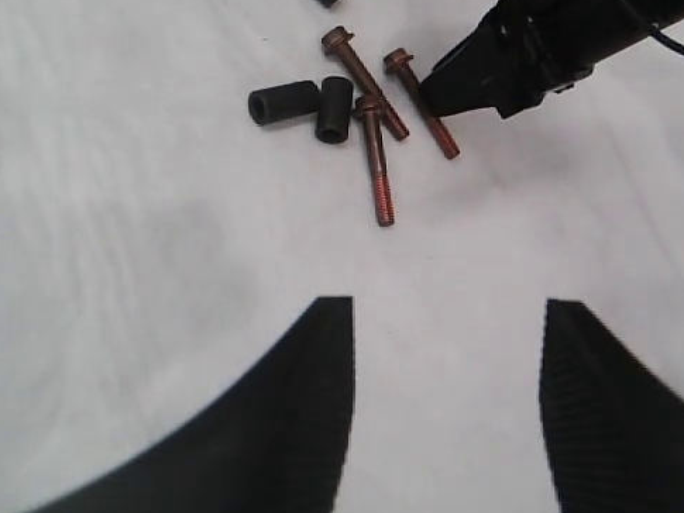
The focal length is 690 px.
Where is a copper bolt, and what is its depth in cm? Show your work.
Location: (336, 42)
Edge pixels: (330, 33), (406, 127)
Size in the image = √((406 - 330)² + (127 - 33)²) = 121 px
Physical size ≈ 7.0 cm
Distance from the camera = focal length × physical size / size in the image = 690 × 7.0 / 121 = 39.9 cm
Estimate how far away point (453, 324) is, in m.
0.377
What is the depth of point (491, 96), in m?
0.381
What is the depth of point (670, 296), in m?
0.499
